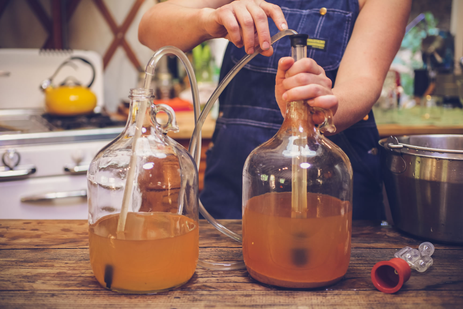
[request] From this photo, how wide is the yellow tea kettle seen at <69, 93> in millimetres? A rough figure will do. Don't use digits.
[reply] one hundred ninety-nine millimetres
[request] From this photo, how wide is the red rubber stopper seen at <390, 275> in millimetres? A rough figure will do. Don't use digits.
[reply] fifty-seven millimetres
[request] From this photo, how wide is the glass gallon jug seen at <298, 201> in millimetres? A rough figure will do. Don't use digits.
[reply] one hundred fifty-four millimetres
